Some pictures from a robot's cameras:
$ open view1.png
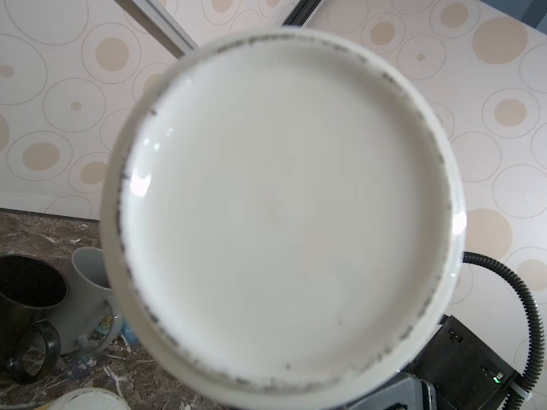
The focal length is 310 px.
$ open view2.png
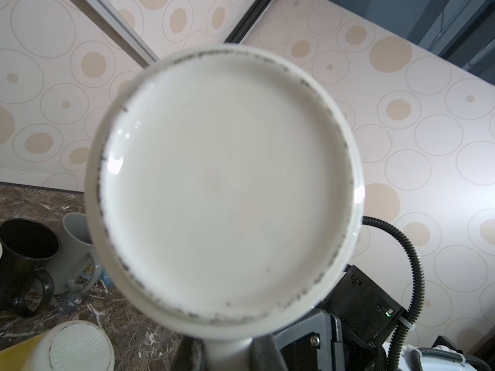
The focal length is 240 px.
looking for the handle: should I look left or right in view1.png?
Left.
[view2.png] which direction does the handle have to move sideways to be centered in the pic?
Right.
